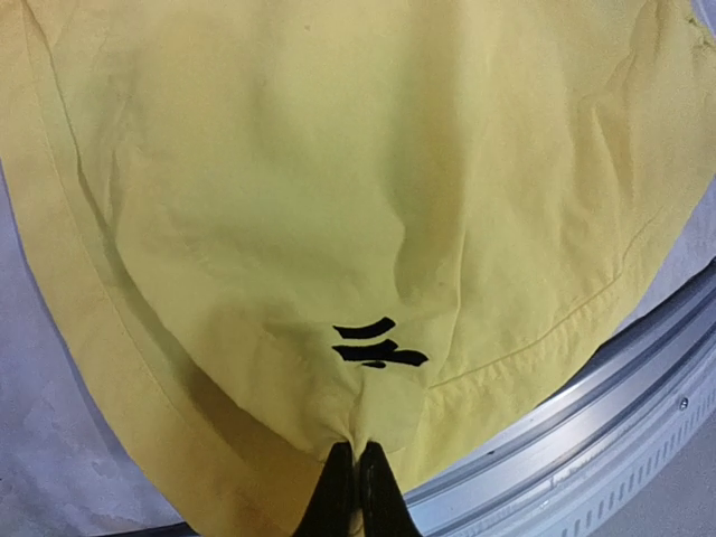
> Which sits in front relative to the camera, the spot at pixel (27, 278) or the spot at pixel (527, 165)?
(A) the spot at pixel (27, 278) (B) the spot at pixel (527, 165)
A
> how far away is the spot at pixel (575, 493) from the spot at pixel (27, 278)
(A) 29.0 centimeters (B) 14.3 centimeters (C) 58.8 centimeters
A
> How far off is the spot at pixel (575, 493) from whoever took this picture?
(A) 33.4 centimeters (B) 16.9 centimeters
B
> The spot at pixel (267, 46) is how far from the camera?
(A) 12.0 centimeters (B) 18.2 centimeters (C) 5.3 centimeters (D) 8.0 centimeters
A
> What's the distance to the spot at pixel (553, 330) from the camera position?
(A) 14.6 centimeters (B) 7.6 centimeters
A
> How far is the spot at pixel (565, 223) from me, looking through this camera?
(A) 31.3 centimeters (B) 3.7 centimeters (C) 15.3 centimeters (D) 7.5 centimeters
C
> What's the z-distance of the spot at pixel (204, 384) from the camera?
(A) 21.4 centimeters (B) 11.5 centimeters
B
